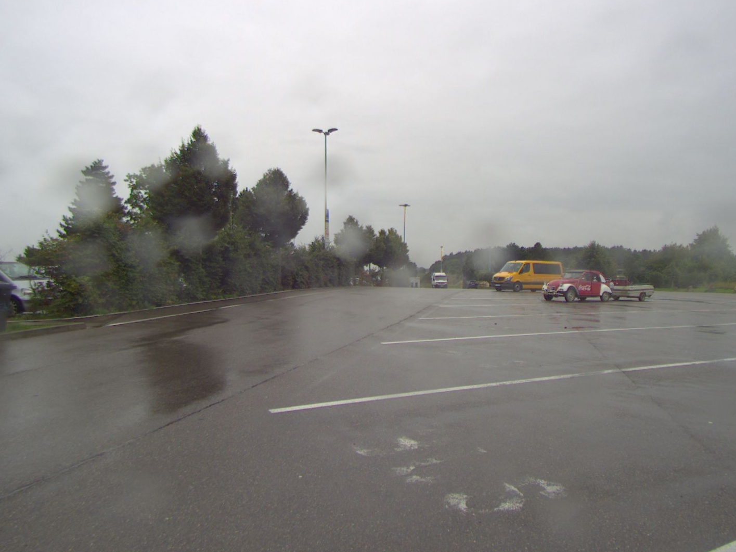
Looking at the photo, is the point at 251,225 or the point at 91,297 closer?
the point at 91,297

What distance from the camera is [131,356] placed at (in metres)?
15.4

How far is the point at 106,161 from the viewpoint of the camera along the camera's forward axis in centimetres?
5761

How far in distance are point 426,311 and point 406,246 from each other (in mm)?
43594

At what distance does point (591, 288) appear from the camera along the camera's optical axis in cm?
2580

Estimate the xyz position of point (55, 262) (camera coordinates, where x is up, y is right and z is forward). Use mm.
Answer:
(355, -8565, 13526)

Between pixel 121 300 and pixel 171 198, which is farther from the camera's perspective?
pixel 171 198

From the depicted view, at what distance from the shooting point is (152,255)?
16.2 metres

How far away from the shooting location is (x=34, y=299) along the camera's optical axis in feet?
41.7

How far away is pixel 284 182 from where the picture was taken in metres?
27.7

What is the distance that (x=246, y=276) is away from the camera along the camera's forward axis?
75.1 ft

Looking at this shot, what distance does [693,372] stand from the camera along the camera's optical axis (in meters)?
7.87

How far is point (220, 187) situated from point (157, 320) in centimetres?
574

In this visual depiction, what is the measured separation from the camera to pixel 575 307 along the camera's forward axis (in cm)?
2534

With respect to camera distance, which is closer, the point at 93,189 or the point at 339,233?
the point at 339,233

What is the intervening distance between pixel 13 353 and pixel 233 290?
1398 cm

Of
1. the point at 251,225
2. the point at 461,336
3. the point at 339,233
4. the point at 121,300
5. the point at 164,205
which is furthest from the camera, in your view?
the point at 339,233

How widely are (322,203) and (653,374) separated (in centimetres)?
2935

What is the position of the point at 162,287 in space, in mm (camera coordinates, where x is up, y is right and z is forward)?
(-364, -6897, 16735)

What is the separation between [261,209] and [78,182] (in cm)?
4203

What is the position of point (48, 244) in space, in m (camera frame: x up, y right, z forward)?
(0.79, -8.42, 12.95)

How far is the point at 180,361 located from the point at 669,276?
230 ft

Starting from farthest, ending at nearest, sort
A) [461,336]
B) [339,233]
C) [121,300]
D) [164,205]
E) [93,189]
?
[93,189] → [339,233] → [164,205] → [121,300] → [461,336]
